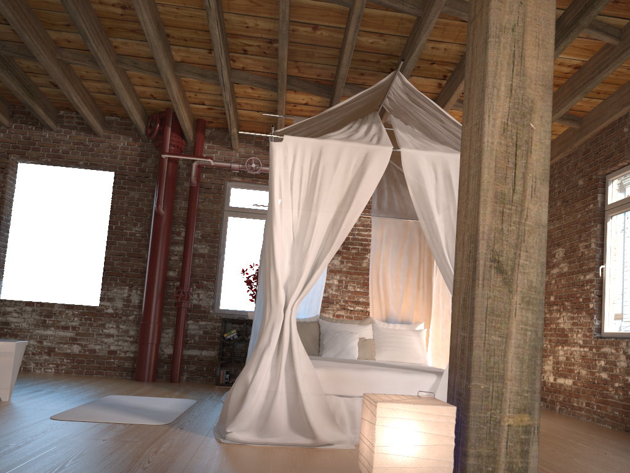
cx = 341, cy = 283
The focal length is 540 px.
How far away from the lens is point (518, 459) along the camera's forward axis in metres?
2.07

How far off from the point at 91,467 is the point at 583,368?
5.09 meters

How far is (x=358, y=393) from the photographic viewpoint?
3853mm

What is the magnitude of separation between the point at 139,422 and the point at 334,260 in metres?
3.92

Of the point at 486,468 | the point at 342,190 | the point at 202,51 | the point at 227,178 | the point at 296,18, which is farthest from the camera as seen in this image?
the point at 227,178

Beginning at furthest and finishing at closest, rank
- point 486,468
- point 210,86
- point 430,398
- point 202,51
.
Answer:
point 210,86 > point 202,51 > point 430,398 > point 486,468

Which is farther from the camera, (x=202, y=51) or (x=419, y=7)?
(x=202, y=51)

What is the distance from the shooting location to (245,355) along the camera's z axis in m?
7.08

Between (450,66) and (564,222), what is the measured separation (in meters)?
2.48

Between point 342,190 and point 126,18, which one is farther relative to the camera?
point 126,18

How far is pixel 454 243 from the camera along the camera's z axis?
3.91 m

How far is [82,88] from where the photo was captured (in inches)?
248

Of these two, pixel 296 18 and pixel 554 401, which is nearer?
pixel 296 18

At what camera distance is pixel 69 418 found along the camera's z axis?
12.7ft

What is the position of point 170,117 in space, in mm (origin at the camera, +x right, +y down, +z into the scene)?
(-2152, -2069, 6765)

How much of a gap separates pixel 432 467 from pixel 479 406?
29 centimetres

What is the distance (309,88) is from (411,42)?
4.69ft

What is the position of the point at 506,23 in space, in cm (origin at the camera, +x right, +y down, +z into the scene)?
(67, -106, 222)

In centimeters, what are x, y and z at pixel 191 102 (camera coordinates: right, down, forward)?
(-184, -220, 659)

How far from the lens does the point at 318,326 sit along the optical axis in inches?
229

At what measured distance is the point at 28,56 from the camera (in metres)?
5.58

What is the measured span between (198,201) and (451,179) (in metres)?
4.25

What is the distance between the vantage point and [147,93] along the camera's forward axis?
21.1 feet
